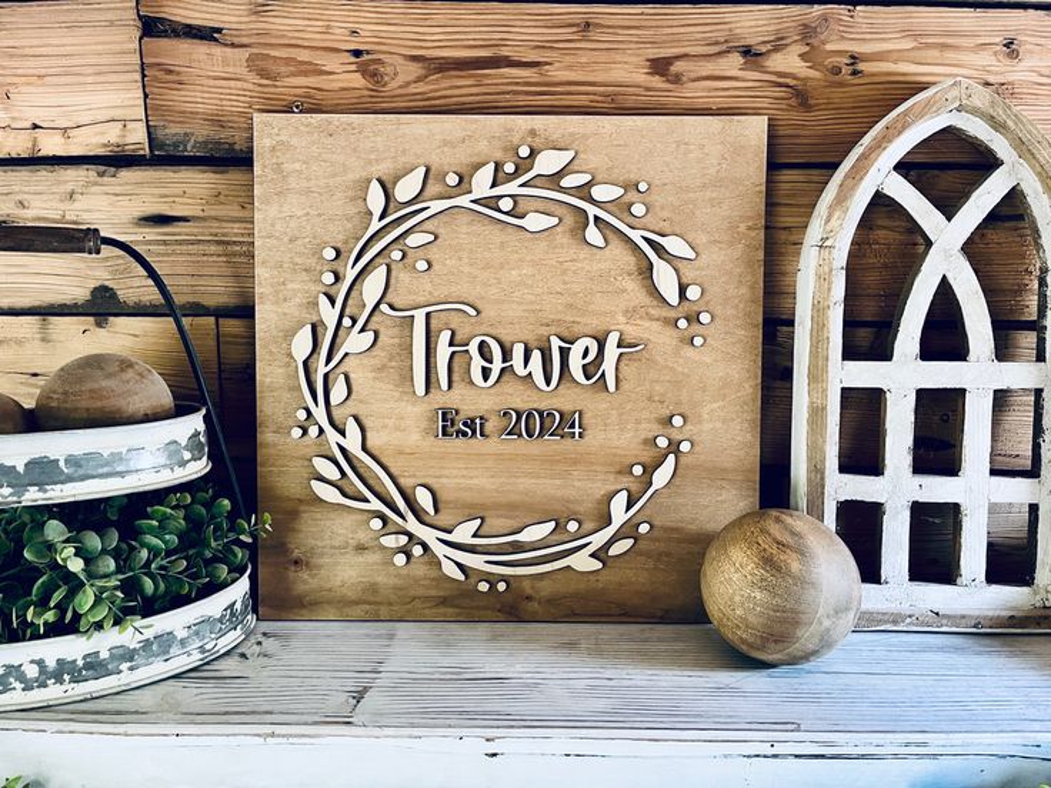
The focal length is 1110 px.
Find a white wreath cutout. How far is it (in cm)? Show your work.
Location: (360, 339)
Edges: (446, 574), (489, 163)
Size in the image = sqrt((489 - 446)^2 + (574 - 163)^2) = 413 px
Real size: about 24.8 cm
Distance = focal length * real size / size in the image = 1110 * 24.8 / 413 = 66.7 cm
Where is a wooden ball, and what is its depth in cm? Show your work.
Location: (780, 587)
Edges: (711, 543), (850, 630)
Size in the image = sqrt((850 - 711)^2 + (630 - 543)^2) = 164 px
Real size: about 8.7 cm
Distance = focal length * real size / size in the image = 1110 * 8.7 / 164 = 58.9 cm
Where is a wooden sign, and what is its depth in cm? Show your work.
Location: (504, 360)
Edges: (273, 617), (723, 120)
Size in the image = sqrt((723 - 273)^2 + (617 - 120)^2) = 670 px
Real size: about 40.3 cm
Distance = focal length * real size / size in the image = 1110 * 40.3 / 670 = 66.8 cm
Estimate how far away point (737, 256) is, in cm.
66.8
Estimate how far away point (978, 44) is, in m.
0.68
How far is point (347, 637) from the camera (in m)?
0.65
